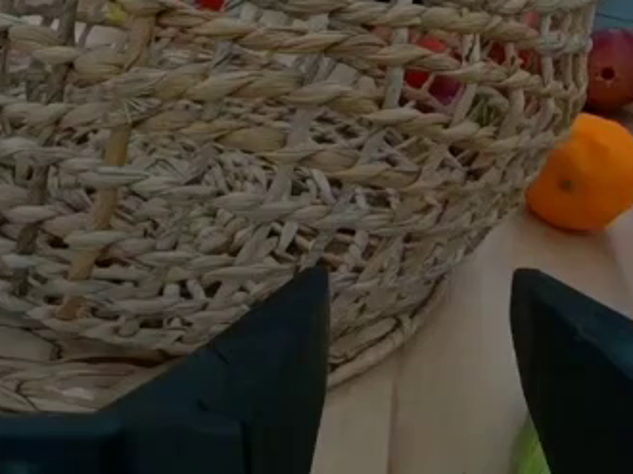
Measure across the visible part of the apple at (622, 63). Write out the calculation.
Physical size: about 7.4 cm
Endpoints: (622, 29), (622, 106)
Size in the image = 106 - 29 = 77 px
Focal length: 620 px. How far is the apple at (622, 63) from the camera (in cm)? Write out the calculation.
Distance from the camera = focal length * physical size / size in the image = 620 * 7.4 / 77 = 59.6 cm
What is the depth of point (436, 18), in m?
0.19
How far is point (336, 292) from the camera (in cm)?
23.1
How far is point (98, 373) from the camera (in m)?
0.24
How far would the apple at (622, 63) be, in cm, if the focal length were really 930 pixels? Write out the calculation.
Distance from the camera = focal length * physical size / size in the image = 930 * 7.4 / 77 = 89.4 cm
